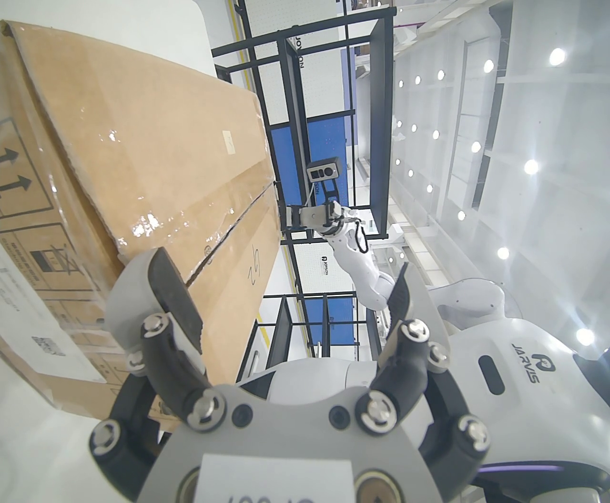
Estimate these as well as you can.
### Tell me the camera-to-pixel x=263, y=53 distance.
about 237 cm

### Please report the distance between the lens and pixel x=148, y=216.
about 10 cm

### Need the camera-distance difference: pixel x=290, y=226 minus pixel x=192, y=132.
about 32 cm

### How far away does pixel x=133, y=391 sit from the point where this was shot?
about 7 cm

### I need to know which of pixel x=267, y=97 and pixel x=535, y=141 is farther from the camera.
pixel x=535, y=141

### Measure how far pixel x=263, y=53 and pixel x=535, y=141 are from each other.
about 480 cm

